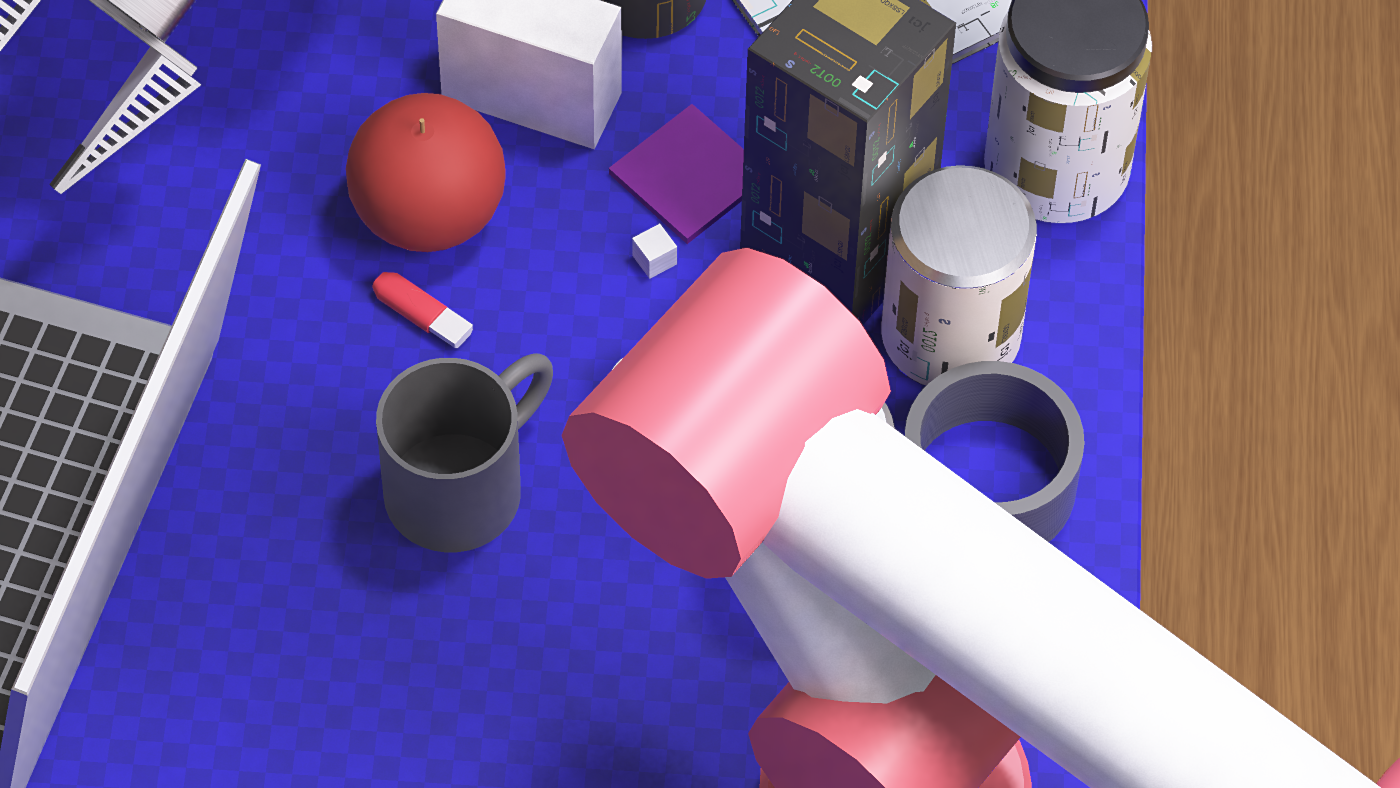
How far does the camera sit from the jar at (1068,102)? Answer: 2.25 m
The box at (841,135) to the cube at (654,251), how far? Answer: 0.19 m
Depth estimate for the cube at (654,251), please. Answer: 2.32 m
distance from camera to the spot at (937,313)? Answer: 2.23 m
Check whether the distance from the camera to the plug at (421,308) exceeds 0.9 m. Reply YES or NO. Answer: YES
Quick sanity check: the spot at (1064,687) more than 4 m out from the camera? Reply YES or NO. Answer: NO
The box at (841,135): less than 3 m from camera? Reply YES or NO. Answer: YES
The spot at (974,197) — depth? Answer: 2.23 m
